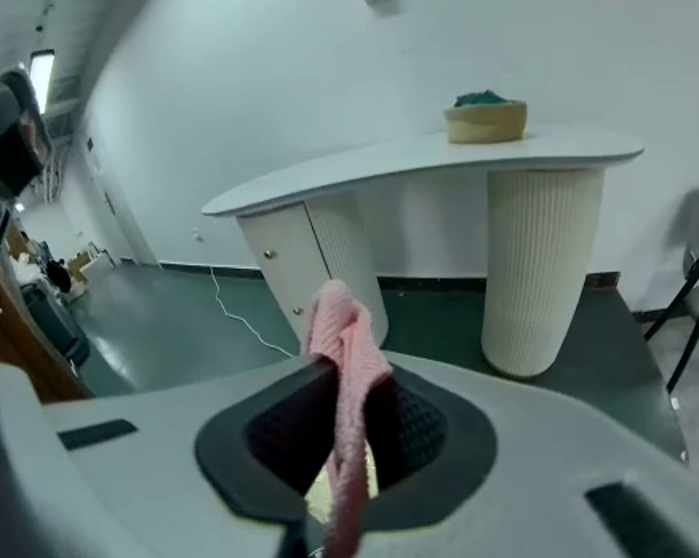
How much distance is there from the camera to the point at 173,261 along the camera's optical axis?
2265 mm

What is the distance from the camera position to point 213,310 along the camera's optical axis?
5.146 feet

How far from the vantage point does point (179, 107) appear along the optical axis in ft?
3.49

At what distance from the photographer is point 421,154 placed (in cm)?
49.1

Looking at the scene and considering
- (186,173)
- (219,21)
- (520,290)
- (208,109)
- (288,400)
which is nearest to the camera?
(288,400)

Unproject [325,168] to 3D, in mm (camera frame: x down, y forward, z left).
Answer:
(-314, 635, 70)

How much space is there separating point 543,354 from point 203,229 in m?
2.13

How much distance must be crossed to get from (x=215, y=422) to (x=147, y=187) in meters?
2.59

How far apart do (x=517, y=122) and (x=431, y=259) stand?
763mm

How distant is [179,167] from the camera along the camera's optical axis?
1372 mm

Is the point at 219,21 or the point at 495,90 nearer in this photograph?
the point at 495,90

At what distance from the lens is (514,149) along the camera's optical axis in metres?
0.36

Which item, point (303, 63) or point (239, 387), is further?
point (303, 63)

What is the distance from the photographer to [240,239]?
5.149 feet

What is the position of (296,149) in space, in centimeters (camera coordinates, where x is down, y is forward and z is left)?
(-59.9, 99.8, 25.1)

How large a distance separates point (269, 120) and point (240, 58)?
0.35 m

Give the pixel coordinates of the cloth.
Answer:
[347, 374]

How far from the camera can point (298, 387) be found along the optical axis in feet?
0.24
